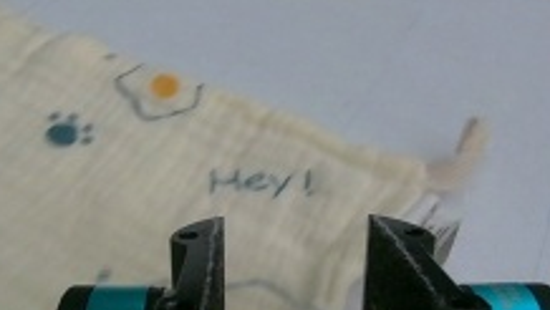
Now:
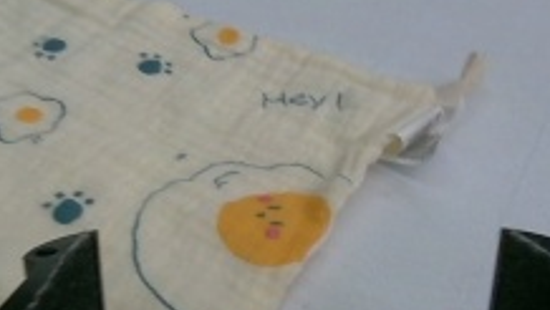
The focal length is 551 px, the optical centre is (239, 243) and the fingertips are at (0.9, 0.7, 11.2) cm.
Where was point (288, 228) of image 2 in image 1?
out of view
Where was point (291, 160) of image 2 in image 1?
[248, 276]
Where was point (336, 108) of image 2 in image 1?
[304, 195]
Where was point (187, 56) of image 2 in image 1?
[112, 117]
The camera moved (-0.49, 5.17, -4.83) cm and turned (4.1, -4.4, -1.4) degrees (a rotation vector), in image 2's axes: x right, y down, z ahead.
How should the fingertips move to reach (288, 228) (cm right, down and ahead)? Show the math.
Match in image 1: out of view, so can't triangulate
Depth ≈ 18.3 cm
Right of the camera = (x − centre x) × depth ÷ focal length = (288 − 239) × 18.3 ÷ 551 = 1.6 cm
Down from the camera = (y − centre y) × depth ÷ focal length = (228 − 243) × 18.3 ÷ 551 = -0.5 cm
Offset = (right, down, depth) − fingertips = (1.6, -0.5, 18.3) − (0.9, 0.7, 11.2) = (0.7, -1.2, 7.1) cm
Between the fingers? no
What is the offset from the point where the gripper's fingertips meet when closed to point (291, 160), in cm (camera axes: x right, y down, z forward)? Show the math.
Match in image 1: (248, 276)
Lens distortion: small
Without the rotation = (248, 276) rotated by (-4.1, 4.4, 1.4) degrees = (289, 317)
Disparity in y = 317 − 160 = 157 px
Pixels from centre = 317 − 243 = 74 px
Depth = (focal length × move down − pixels from centre × move ahead) ÷ disparity = (551 × 5.17 − 74 × (-4.83)) ÷ 157 = (2848.67 − (-357.42)) ÷ 157 = 3206.09 ÷ 157 = 20.4 cm
Right of the camera = (x − centre x) × depth ÷ focal length = (291 − 239) × 20.4 ÷ 551 = 1.9 cm
Down from the camera = (y − centre y) × depth ÷ focal length = (160 − 243) × 20.4 ÷ 551 = -3.1 cm
Offset = (right, down, depth) − fingertips = (1.9, -3.1, 20.4) − (0.9, 0.7, 11.2) = (1.0, -3.8, 9.2) cm
Between the fingers? no
